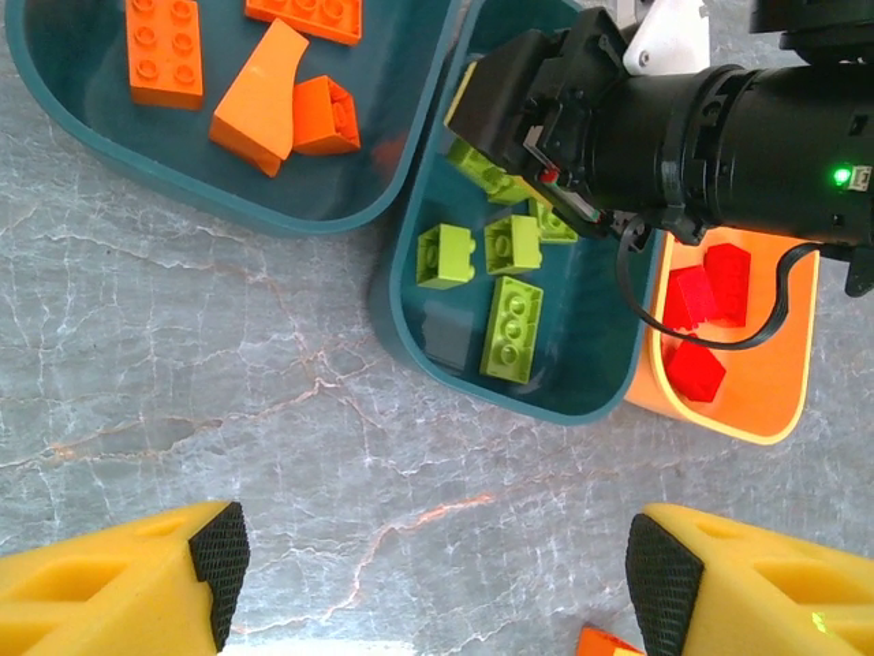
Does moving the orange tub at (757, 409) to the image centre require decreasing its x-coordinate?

yes

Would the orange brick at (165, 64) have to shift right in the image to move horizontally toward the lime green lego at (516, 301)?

yes

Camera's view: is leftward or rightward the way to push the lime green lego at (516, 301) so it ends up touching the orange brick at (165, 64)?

leftward

